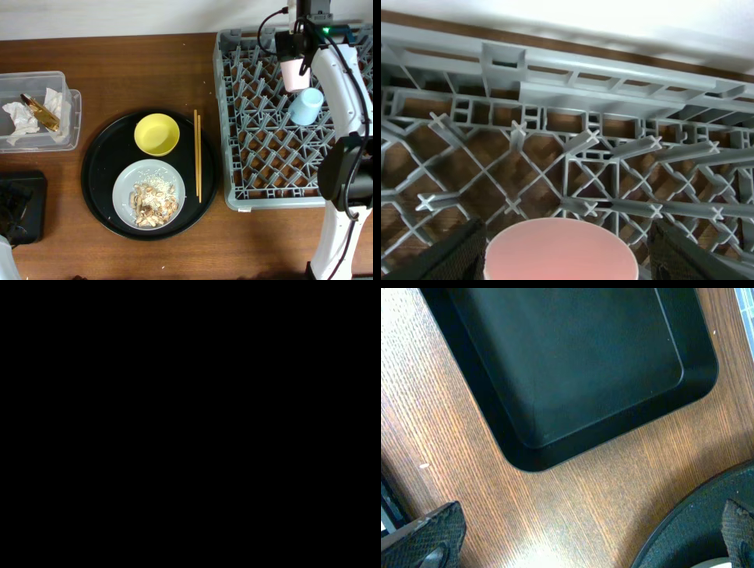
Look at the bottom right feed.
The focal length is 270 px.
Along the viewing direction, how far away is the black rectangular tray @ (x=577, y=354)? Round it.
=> 24cm
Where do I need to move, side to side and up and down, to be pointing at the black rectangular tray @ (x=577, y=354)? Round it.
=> 2cm to the left, 2cm up
